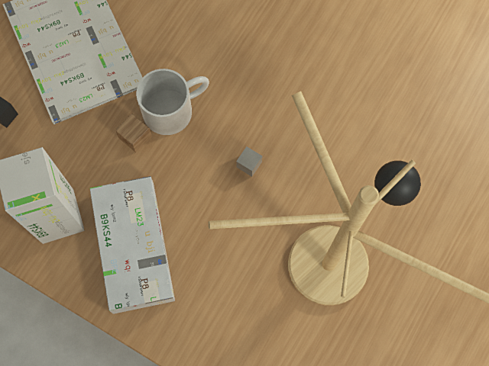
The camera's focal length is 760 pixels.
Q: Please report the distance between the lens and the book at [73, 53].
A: Close to 123.9 centimeters.
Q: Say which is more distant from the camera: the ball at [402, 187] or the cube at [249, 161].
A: The farther one is the cube.
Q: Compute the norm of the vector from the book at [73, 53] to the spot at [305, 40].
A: 38.0 centimeters or so.
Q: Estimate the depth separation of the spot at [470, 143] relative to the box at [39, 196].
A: Close to 23.2 centimeters.
